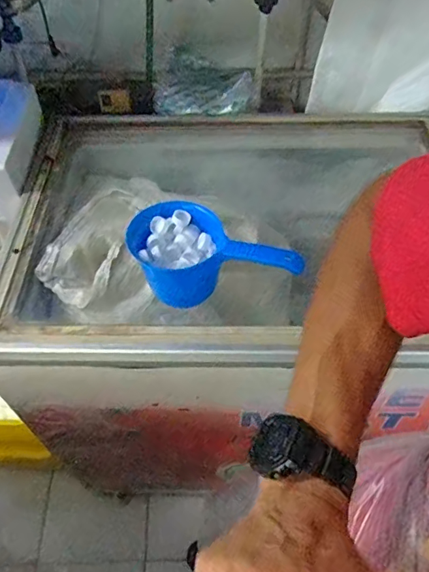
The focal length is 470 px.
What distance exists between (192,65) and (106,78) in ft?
0.777

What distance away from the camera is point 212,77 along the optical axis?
4.149ft

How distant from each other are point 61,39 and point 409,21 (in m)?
0.848

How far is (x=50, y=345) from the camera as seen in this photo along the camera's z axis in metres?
0.746

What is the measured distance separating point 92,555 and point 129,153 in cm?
113.7

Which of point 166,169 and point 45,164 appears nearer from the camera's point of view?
point 45,164

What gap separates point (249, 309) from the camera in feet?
3.582

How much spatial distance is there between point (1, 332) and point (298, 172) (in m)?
0.818

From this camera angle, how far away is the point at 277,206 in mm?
1292

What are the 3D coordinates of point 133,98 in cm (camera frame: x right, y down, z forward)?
(-22.0, -51.0, 127.4)

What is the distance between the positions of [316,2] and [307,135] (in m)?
0.308

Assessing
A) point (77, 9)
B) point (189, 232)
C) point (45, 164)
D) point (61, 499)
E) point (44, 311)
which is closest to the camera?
point (189, 232)

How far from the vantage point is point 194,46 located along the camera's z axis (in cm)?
124.0

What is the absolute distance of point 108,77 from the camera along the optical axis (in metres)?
1.272

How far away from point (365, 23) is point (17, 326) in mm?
1047

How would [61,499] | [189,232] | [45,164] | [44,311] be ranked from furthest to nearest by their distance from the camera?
[61,499]
[45,164]
[44,311]
[189,232]

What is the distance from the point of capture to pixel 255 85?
3.747ft

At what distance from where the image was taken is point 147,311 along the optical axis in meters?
0.870

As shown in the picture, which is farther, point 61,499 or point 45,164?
point 61,499

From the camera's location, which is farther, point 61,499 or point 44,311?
point 61,499

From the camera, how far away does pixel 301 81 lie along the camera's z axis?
1.301 meters

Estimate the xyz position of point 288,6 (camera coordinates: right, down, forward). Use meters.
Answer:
(0.180, -0.675, 1.137)

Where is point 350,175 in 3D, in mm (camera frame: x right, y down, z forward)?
(356, -287, 1221)
